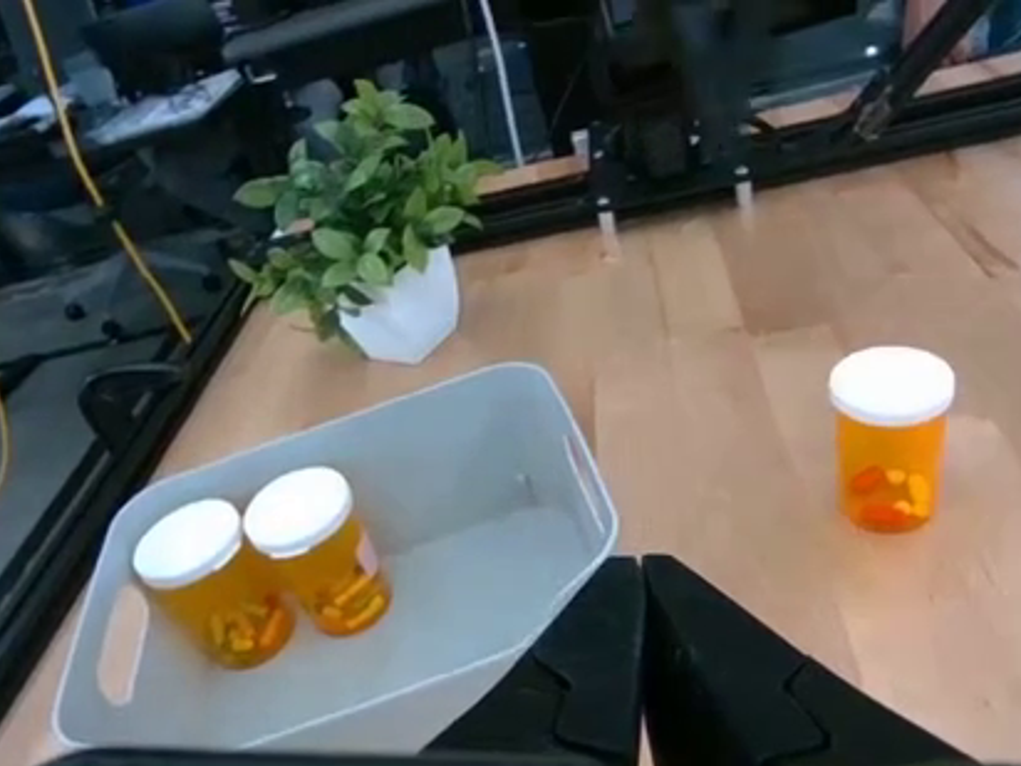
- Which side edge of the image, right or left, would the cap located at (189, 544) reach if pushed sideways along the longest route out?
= right
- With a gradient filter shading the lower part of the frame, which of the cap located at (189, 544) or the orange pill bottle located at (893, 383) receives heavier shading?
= the cap
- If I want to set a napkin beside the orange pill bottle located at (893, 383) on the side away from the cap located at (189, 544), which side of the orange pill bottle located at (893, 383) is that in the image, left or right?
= right
